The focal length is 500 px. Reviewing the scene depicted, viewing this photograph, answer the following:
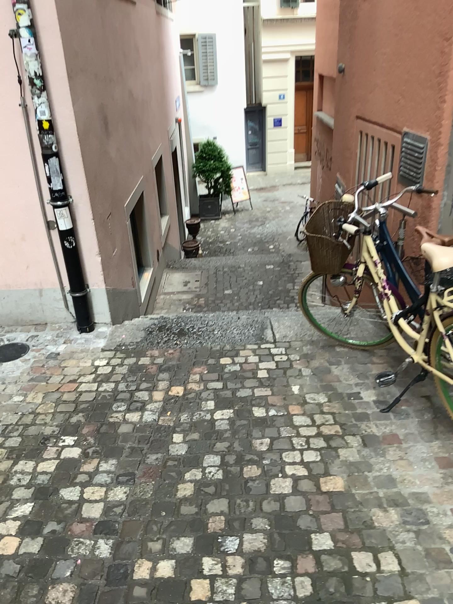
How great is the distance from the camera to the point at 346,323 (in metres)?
3.68

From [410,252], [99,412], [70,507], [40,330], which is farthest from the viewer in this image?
[40,330]

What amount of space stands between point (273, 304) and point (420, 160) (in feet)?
6.11

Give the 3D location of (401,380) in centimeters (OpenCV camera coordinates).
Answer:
(100, 48, 285)

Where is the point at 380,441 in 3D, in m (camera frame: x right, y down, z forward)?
(0.76, 0.72, 2.48)

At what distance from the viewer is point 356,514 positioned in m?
2.05

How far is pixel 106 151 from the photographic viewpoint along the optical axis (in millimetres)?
3996

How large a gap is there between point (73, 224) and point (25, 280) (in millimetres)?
619

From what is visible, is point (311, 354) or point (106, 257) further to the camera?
point (106, 257)

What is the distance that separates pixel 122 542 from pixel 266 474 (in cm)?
70

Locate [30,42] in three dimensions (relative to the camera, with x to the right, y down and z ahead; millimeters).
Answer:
(-1176, -1527, 3031)

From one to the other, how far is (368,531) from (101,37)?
3.72 m

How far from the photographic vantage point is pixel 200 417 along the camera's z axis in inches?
109

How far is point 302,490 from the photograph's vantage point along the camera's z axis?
7.20 feet

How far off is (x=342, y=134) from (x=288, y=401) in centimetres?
285

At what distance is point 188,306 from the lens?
4641mm

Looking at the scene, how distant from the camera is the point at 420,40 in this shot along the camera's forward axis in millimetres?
3109

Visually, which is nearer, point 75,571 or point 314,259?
point 75,571

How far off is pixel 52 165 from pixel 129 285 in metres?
1.61

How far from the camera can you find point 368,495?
84.4 inches

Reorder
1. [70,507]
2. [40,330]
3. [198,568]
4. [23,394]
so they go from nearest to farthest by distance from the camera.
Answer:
[198,568]
[70,507]
[23,394]
[40,330]

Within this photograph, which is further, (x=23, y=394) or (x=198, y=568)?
(x=23, y=394)

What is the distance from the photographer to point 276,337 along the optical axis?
145 inches
